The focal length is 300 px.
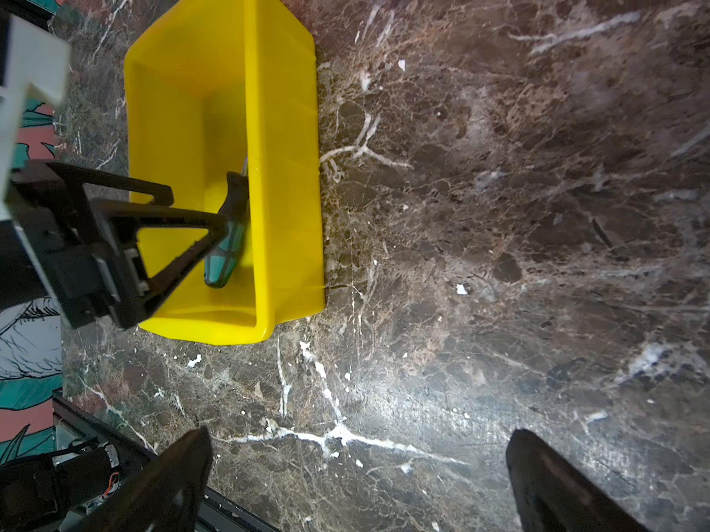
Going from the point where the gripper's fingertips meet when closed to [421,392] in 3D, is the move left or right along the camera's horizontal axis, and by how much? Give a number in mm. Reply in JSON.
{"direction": "right", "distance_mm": 47}

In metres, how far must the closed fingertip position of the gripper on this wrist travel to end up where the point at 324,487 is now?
0.212

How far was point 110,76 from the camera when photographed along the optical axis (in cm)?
46.8

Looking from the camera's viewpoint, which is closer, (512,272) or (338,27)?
(512,272)

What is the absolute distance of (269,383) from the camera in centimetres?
29.4

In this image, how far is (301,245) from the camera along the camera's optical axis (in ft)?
0.732

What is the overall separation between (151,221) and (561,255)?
23.7 centimetres

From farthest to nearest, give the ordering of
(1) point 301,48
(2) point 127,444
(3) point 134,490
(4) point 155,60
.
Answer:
(2) point 127,444 > (4) point 155,60 > (1) point 301,48 > (3) point 134,490

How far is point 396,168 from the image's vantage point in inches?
8.73

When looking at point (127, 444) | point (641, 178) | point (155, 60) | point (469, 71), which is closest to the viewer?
point (641, 178)

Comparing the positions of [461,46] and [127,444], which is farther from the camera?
[127,444]

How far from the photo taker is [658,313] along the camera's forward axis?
0.491ft

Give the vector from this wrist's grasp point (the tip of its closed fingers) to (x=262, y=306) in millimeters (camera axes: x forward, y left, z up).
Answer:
(91, 59, 28)

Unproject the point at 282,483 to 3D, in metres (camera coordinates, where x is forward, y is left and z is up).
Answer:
(0.287, 0.071, -0.197)

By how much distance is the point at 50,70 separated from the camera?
13.9 cm

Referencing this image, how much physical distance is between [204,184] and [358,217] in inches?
7.48

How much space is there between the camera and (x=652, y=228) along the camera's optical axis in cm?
15.1

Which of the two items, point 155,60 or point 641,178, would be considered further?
point 155,60

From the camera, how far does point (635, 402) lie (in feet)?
0.506

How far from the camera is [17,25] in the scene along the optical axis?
0.422 ft

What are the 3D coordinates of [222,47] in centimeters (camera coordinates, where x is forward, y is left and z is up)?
(26.2, 11.6, 17.7)

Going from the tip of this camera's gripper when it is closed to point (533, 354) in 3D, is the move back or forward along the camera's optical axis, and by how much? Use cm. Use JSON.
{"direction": "forward", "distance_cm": 8.3}

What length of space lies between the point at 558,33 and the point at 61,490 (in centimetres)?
69.6

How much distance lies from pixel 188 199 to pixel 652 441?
15.26 inches

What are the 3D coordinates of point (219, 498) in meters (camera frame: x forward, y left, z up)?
(0.335, 0.153, -0.245)

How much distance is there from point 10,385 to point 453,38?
907 mm

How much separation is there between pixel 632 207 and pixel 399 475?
8.61 inches
